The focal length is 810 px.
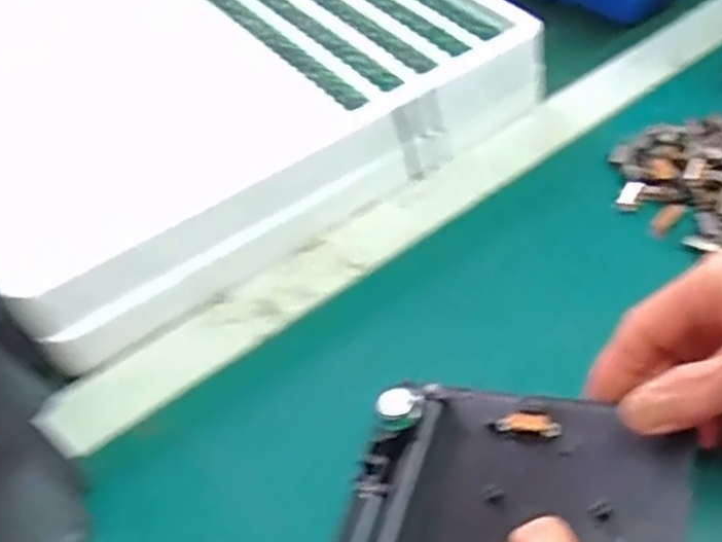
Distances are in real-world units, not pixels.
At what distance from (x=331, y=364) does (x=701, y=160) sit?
0.746 ft

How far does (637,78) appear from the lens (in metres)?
0.527

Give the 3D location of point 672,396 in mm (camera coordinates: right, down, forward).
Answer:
(118, 47, 294)

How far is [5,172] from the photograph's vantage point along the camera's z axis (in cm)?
44.8

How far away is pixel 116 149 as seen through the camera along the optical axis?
18.15 inches

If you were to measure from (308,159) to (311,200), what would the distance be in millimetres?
23

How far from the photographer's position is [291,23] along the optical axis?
529 mm

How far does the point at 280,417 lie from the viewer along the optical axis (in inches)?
14.59

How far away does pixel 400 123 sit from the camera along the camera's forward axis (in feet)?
1.465

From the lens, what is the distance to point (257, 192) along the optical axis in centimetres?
42.4

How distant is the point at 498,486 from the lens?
1.051ft

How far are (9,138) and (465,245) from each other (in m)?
0.255

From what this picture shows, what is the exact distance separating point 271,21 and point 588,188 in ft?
0.782

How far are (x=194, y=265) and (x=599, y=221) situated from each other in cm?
21.3

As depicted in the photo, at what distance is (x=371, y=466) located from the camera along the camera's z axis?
0.341 m

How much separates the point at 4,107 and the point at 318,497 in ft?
0.995

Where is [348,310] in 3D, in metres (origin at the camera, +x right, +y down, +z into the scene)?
(-0.004, 0.019, 0.416)

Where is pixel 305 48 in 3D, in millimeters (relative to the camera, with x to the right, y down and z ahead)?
(-32, -138, 506)
